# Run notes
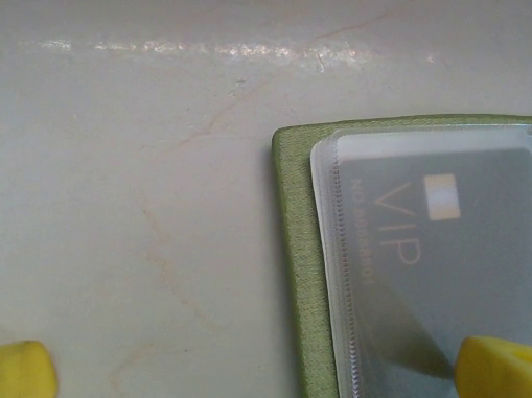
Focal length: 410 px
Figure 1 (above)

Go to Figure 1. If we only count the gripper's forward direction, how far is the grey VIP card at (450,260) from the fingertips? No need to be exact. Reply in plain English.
About 2 centimeters along the axis.
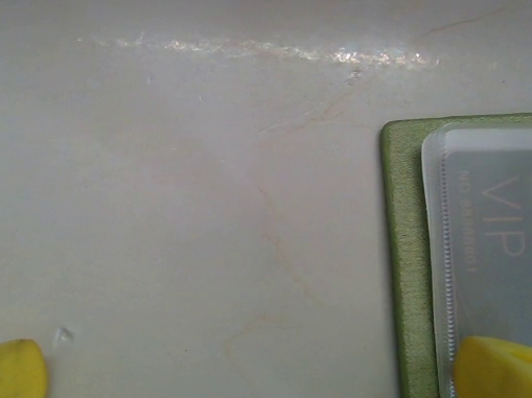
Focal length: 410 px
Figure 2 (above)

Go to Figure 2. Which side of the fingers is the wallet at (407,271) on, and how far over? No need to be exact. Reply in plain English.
Approximately 4 centimeters right.
